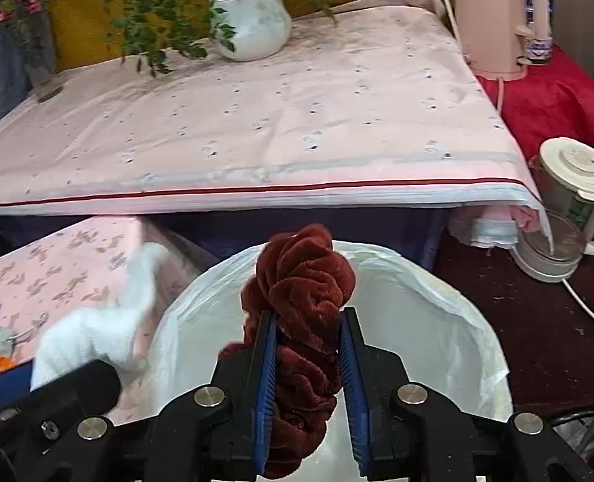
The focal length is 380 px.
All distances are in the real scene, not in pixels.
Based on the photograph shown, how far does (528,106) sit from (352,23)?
0.43 meters

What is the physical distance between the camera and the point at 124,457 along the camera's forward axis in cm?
6.4

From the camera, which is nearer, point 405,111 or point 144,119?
point 405,111

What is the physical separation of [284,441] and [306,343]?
0.101ft

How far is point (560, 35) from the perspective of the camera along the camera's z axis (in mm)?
692

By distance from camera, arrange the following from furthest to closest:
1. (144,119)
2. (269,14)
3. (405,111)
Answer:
(269,14)
(144,119)
(405,111)

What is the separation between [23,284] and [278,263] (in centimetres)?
42.9

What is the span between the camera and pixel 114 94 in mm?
734

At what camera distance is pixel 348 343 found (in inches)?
4.00

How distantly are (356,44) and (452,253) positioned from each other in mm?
428

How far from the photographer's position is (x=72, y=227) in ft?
1.50

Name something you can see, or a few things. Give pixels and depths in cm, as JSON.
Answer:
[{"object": "soft maroon scrunchie", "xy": [303, 308], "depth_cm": 11.3}]

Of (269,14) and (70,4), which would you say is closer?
(269,14)

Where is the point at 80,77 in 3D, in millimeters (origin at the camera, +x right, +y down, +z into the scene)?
(-727, -540, 1049)

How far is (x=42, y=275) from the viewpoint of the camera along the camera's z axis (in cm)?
39.6

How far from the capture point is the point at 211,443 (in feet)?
0.22

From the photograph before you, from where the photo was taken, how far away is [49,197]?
18.37 inches

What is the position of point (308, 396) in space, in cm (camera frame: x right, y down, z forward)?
(0.3, 4.6, 10.7)
